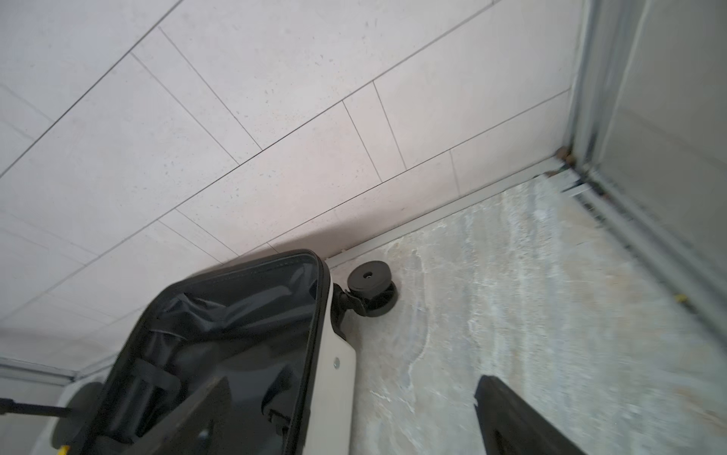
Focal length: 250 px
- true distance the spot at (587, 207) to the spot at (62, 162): 24.4 inches
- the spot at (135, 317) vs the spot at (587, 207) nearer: The spot at (587, 207)
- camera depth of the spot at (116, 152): 11.6 inches
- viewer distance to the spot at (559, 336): 9.6 inches
